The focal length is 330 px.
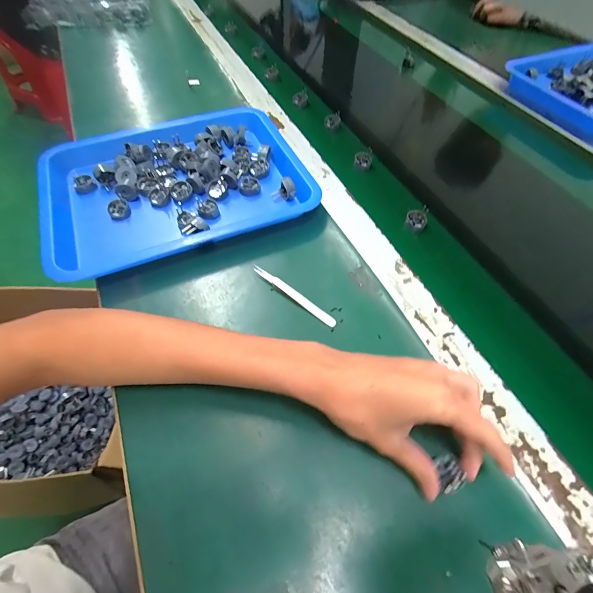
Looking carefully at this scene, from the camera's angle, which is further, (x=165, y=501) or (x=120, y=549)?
(x=120, y=549)

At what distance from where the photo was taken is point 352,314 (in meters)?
0.360

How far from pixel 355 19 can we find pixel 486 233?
855 mm

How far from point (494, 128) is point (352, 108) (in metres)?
0.489

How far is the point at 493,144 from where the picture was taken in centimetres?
115.3

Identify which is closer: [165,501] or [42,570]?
[165,501]

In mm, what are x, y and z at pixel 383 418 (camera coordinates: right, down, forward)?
(62, 87, 237)

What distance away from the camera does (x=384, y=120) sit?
131.3 centimetres

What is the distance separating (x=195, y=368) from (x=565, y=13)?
1566mm

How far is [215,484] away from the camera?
270 millimetres

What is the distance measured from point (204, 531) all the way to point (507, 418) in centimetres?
27.5

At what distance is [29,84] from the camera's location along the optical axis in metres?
1.989

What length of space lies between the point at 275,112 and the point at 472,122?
2.845 feet

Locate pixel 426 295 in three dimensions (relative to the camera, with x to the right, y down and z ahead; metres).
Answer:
(0.148, -0.001, 0.380)

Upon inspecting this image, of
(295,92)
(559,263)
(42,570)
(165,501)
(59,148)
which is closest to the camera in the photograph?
(165,501)

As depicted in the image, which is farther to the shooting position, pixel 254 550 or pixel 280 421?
pixel 280 421

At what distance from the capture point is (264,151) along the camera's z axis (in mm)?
484

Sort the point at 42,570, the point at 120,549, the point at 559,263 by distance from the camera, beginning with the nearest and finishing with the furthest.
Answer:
the point at 42,570 → the point at 120,549 → the point at 559,263

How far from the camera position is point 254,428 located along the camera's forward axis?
29.7 cm

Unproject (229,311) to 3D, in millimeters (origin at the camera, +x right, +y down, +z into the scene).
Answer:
(-74, 17, 365)

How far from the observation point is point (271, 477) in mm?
276

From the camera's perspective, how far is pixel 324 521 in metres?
0.263

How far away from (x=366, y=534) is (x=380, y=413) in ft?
0.351
